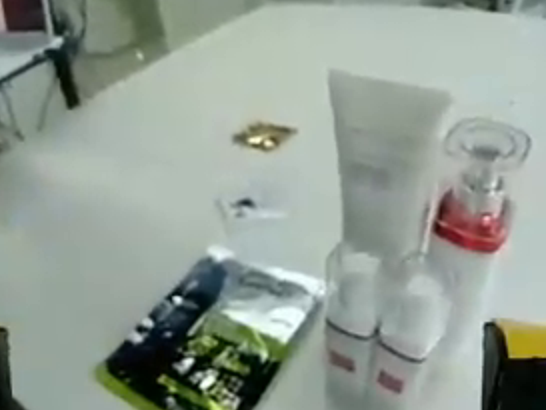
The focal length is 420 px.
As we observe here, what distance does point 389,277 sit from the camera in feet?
0.601

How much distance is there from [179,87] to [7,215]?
1.289ft

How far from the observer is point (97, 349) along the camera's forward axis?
0.991 feet

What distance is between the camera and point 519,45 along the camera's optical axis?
728 mm

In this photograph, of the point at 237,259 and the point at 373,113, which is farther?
the point at 237,259

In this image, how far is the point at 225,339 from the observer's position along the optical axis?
0.301 m

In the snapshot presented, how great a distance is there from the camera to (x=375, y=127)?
0.625 ft

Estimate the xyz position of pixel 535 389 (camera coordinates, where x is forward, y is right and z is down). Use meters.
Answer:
(0.072, 0.056, 0.041)

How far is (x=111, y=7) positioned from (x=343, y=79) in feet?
12.175

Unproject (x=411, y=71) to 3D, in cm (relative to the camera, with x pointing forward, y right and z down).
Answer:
(66.4, 23.7, -22.0)

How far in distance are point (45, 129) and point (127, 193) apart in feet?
1.048

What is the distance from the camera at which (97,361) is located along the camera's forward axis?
29.3cm

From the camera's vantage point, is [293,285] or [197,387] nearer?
[197,387]

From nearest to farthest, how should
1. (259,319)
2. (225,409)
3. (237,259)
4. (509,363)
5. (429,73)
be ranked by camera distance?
(509,363)
(225,409)
(259,319)
(237,259)
(429,73)

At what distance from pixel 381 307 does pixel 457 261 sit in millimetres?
43

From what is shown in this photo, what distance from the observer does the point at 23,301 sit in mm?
345

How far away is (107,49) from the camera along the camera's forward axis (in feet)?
11.260

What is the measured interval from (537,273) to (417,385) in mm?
179

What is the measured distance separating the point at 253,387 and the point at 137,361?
3.54 inches

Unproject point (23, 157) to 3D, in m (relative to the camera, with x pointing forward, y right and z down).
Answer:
(0.588, -0.397, -0.066)

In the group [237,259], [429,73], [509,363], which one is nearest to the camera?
[509,363]

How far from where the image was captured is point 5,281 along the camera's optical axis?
368 mm

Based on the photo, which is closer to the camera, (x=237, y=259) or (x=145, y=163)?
(x=237, y=259)
